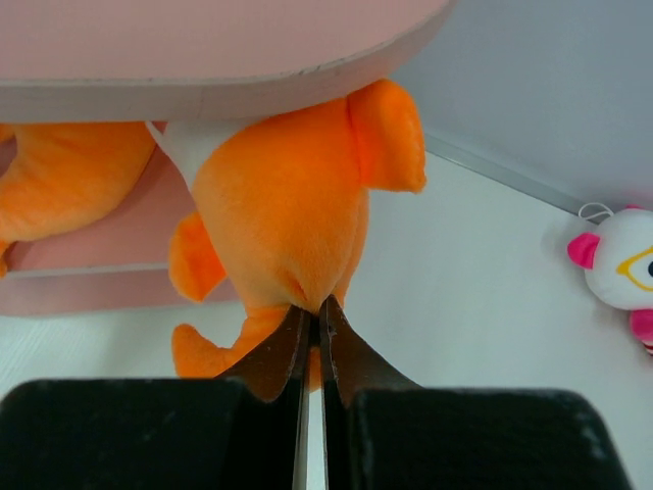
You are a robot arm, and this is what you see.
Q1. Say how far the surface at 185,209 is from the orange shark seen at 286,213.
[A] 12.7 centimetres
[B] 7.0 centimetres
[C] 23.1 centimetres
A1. [A]

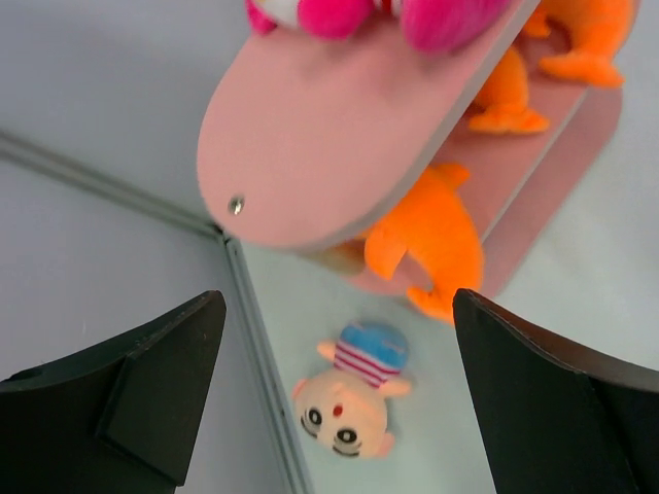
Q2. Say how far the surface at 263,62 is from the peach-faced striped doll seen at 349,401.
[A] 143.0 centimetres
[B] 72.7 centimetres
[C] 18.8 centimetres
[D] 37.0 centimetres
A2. [D]

